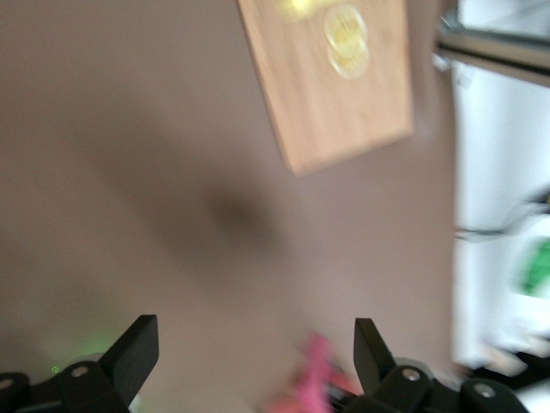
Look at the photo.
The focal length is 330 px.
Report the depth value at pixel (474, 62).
510mm

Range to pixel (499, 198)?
763mm

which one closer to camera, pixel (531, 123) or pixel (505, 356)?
Pixel (531, 123)

